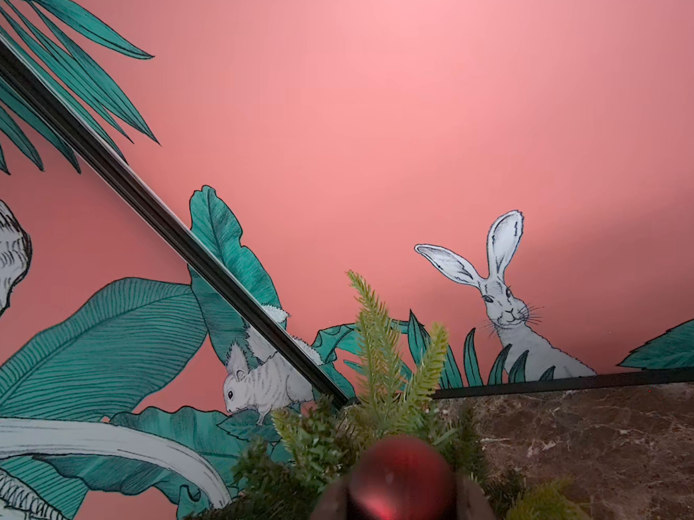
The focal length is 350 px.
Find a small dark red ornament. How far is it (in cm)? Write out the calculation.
Location: (403, 482)
Endpoints: (349, 502), (455, 502)
Span in pixels = 455 - 349 = 106 px
Physical span ≈ 2.5 cm
Distance = focal length × physical span / span in pixels = 350 × 2.5 / 106 = 8.3 cm
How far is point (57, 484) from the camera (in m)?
0.52
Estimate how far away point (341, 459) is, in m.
0.17
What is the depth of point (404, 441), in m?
0.09
